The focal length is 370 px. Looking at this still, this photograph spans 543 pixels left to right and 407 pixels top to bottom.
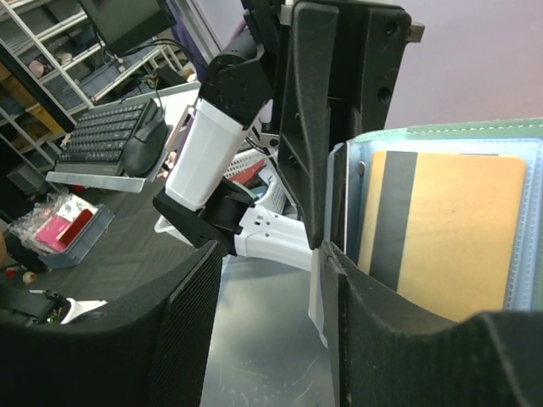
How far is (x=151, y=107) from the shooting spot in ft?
1.984

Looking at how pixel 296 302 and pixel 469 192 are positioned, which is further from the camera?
pixel 296 302

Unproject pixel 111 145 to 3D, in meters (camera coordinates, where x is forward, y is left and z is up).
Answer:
(0.623, 0.269, 0.098)

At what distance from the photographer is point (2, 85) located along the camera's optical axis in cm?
391.3

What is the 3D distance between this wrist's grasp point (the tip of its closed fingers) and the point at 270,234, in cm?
33.5

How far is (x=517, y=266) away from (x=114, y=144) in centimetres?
61.3

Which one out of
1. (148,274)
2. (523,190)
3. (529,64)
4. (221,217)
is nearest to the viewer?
(523,190)

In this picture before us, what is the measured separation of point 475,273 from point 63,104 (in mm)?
4613

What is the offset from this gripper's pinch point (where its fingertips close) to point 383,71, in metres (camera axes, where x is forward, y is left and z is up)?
(0.038, -0.059, 0.087)

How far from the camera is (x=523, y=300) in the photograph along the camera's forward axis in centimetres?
11.1

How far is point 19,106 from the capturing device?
4.007 metres

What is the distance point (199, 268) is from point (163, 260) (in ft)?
8.535

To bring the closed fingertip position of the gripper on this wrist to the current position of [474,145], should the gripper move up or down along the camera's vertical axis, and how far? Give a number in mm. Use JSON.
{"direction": "up", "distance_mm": 39}

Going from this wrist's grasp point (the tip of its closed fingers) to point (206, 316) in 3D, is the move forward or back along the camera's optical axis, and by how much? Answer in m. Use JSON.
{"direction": "back", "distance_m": 0.027}

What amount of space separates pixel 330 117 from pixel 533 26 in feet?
1.606

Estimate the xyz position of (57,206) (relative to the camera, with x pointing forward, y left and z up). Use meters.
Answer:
(3.399, 1.957, -0.027)

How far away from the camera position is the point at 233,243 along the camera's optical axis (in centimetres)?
49.3

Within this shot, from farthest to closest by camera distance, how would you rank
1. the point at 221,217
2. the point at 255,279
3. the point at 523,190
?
the point at 255,279 → the point at 221,217 → the point at 523,190

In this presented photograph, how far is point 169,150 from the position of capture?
528mm

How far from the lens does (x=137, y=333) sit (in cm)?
6.6

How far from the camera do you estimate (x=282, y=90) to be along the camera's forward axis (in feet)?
0.749

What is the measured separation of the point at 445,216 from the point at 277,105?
0.138 m

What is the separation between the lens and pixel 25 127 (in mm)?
4088

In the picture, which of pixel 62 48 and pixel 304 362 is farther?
pixel 62 48

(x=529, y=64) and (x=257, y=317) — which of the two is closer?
(x=529, y=64)

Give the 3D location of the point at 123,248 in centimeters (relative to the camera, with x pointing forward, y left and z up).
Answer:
(301.8, 120.3, -37.0)

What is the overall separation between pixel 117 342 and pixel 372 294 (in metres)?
0.057
